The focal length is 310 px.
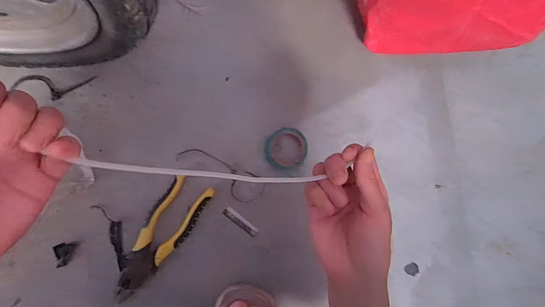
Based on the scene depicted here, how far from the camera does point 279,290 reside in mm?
466

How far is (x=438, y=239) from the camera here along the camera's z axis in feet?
1.648

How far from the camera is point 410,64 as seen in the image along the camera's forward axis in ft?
1.672

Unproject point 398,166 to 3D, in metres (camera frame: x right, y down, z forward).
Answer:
(0.203, 0.022, 0.503)

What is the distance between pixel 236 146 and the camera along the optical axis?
45.1 centimetres

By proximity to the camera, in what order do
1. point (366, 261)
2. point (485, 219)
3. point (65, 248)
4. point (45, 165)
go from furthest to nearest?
point (485, 219) → point (65, 248) → point (366, 261) → point (45, 165)

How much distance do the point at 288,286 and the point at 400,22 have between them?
1.318 ft

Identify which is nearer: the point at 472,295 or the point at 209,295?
the point at 209,295

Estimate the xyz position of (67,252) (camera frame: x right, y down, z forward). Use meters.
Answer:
(-0.278, 0.134, 0.407)

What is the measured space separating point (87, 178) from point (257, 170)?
9.02 inches

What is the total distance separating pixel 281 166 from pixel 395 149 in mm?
194

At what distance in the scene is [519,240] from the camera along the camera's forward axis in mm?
564

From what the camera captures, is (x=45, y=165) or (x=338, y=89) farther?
(x=338, y=89)

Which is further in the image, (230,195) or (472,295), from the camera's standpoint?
(472,295)

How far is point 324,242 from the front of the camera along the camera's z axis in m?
0.278

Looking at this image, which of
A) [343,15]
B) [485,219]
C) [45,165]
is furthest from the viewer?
[485,219]

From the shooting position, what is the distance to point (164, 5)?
17.03 inches

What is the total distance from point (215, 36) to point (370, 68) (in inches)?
9.70

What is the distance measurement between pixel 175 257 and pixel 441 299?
418 mm

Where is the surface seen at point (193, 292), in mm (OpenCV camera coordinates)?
(-112, 197, 432)

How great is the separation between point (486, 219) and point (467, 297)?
135 millimetres

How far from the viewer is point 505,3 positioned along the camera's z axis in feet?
1.148

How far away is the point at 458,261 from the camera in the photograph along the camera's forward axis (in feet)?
1.669
